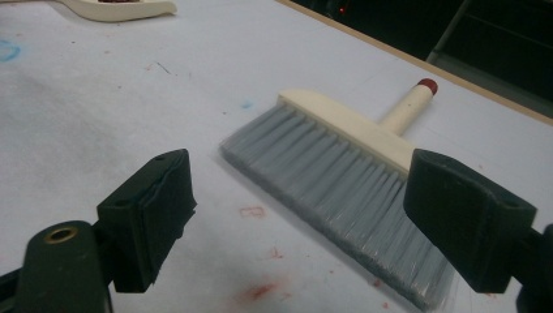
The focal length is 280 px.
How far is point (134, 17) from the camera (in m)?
0.309
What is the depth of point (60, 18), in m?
0.281
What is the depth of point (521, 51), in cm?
126.9
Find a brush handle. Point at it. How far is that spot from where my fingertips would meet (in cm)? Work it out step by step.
Where the fingertips would meet: pixel (298, 172), depth ≈ 11.2 cm
Brush handle: pixel (403, 114), depth ≈ 24.2 cm
Ahead = object depth − fingertip depth = 24.2 − 11.2 = 13.0 cm
Right of the fingertips ≈ 10.1 cm
Down from the fingertips ≈ -4.3 cm
Straight-line distance = √(ahead² + right² + down²) = √(13.0² + 10.1² + (-4.3)²) = 17.0 cm
